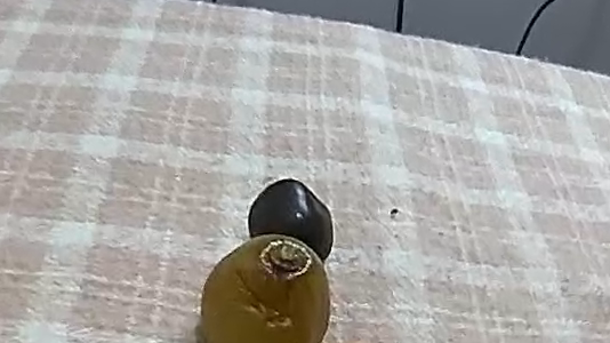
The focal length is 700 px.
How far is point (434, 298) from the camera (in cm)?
20.3
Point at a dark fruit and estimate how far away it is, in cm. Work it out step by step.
Position in the image: (283, 207)
Opposite edges: (255, 201), (332, 228)
Apparent size = sqrt((332 - 255)**2 + (228 - 201)**2) = 82 px
Physical size ~ 2.3 cm
Distance = focal length * physical size / apparent size = 700 * 2.3 / 82 = 19.6 cm
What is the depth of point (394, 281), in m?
0.204
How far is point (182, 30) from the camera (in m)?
0.279
